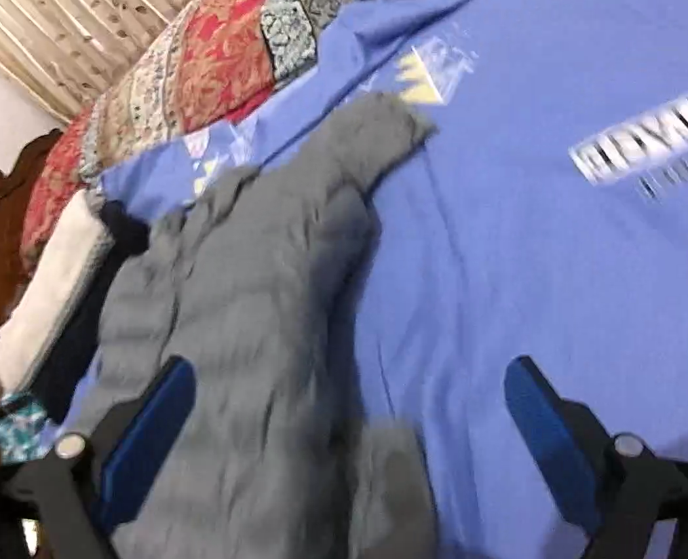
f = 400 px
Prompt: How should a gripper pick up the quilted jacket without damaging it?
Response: Pinch a thick fold of the fabric gently and lift slowly so it doesn't snag or tear.

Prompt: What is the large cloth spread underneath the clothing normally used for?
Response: Covering a mattress

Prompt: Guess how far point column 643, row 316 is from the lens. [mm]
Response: 162

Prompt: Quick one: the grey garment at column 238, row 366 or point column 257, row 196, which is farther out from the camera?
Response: point column 257, row 196

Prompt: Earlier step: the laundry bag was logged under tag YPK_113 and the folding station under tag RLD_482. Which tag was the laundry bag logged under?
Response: YPK_113

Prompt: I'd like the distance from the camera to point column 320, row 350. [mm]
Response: 250

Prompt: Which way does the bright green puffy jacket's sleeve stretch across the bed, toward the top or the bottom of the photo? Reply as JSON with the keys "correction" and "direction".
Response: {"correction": "the puffy jacket is grey, not bright green", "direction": "toward the top"}

